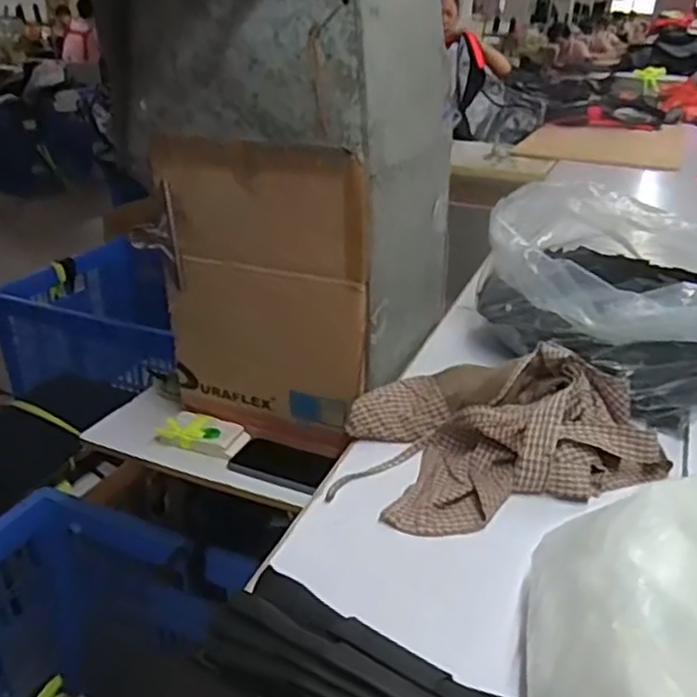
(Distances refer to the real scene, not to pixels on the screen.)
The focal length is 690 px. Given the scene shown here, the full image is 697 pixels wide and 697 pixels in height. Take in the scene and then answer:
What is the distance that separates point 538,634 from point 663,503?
0.145 metres

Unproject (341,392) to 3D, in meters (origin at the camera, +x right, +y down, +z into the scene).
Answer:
(-0.009, 0.058, 0.909)

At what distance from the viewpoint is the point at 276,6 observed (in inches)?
30.45

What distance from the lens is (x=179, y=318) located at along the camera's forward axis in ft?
3.233

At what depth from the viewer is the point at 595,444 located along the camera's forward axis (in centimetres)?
81.8

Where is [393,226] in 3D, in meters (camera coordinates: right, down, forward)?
(0.057, -0.156, 0.886)

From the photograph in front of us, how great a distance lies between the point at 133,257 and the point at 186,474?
1.455 meters

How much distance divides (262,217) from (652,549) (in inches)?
22.81

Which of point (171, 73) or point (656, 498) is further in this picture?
point (171, 73)

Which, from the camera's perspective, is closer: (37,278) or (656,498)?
(656,498)

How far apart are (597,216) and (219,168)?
24.47 inches

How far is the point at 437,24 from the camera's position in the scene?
965 millimetres

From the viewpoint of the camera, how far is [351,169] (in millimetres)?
777

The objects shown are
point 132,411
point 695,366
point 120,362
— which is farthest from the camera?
point 120,362

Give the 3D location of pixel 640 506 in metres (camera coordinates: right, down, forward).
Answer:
(0.229, 0.124, 0.543)

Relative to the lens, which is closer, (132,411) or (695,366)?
(695,366)

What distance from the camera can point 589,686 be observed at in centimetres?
47.0

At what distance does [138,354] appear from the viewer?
1.992 metres

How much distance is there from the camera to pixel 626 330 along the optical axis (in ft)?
3.018

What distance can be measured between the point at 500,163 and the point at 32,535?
1.764 metres

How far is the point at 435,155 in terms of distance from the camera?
101.1cm

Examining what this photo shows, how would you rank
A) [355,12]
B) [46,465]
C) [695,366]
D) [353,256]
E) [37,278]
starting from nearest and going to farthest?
[355,12] < [353,256] < [695,366] < [46,465] < [37,278]

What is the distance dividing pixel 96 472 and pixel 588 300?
1.116 metres
